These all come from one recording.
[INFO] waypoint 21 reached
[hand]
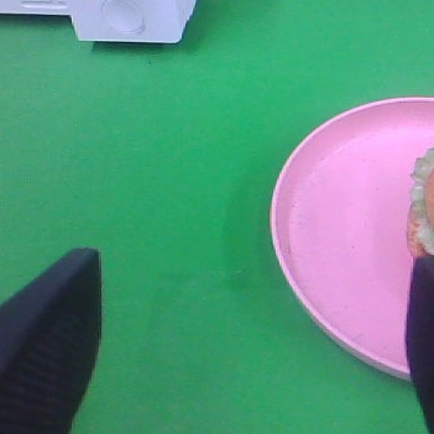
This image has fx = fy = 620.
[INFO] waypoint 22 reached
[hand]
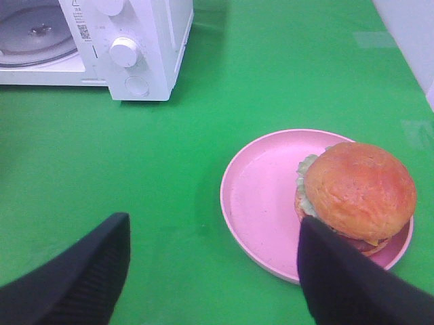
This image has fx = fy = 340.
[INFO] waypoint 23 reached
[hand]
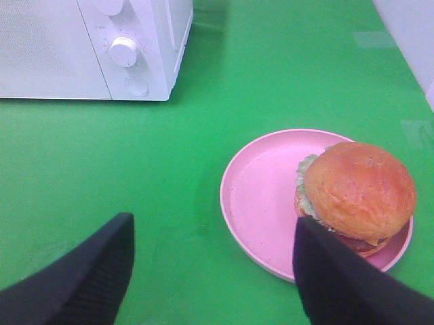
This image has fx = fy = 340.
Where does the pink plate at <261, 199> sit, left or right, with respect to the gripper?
right
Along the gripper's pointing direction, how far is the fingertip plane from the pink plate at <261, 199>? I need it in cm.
25.9cm
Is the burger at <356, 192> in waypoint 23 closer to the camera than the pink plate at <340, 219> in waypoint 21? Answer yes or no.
yes
